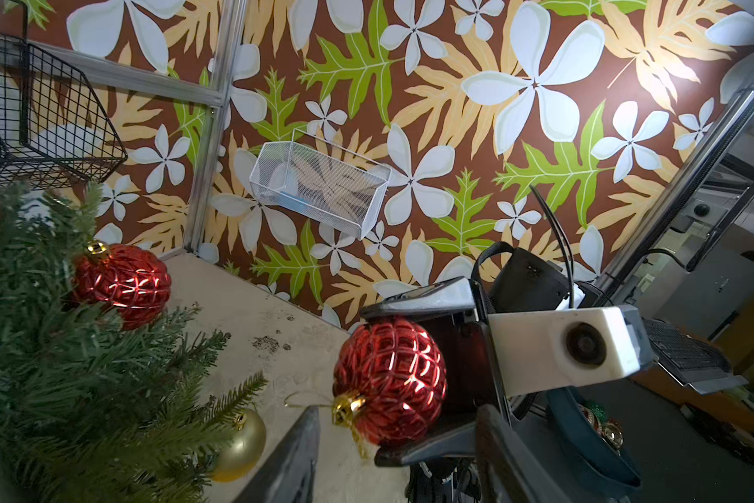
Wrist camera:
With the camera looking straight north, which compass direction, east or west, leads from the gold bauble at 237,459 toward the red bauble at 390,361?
east
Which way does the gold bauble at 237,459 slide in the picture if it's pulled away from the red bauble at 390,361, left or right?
left
